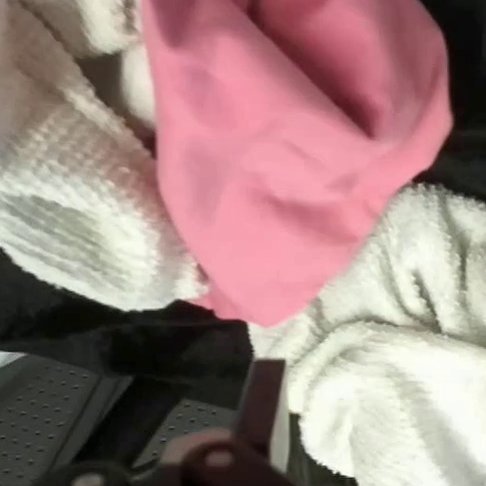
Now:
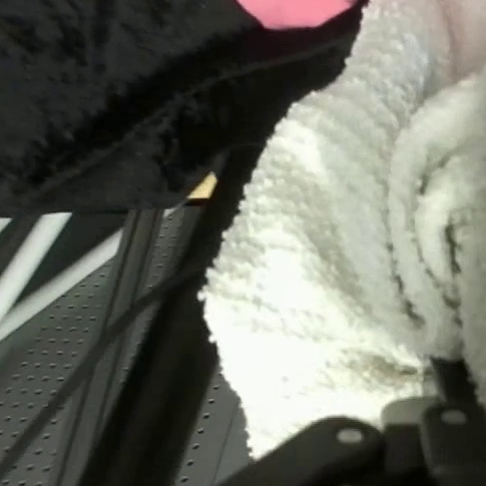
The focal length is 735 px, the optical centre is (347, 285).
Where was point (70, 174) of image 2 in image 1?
[27, 344]
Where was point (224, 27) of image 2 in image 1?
hidden
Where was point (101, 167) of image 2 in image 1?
[52, 344]
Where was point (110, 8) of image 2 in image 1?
hidden
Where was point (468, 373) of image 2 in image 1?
moved
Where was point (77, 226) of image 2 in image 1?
hidden
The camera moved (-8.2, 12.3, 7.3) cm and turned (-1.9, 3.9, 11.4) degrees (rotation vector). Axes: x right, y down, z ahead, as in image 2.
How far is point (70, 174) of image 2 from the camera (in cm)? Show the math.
Same point in image 1: (27, 344)
Lens distortion: small
Without the rotation = (27, 344) rotated by (1.9, -3.9, -11.4) degrees = (-16, 390)
Disparity in y = 390 - 174 = 216 px
Pixels from centre = 390 - 285 = 105 px
Depth = (focal length · move down - pixels from centre · move ahead) / disparity = (735 · 12.3 - 105 · 7.3) / 216 = (9040.5 - 766.5) / 216 = 8274 / 216 = 38.3 cm
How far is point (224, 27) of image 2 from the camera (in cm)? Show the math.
Same point in image 1: hidden, so can't triangulate
Depth ≈ 31.5 cm
